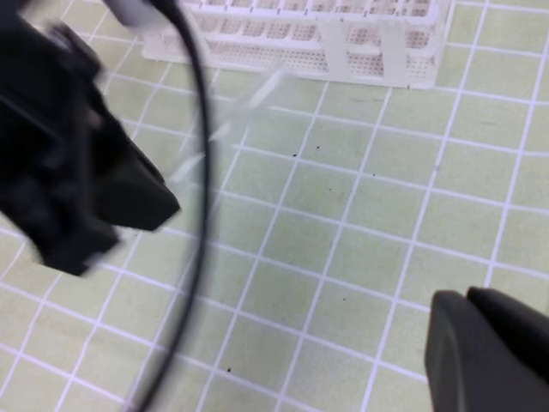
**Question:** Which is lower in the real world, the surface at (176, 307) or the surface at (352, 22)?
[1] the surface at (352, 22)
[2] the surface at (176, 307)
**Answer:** [2]

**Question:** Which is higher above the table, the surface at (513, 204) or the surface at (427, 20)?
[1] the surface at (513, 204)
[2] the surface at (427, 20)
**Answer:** [2]

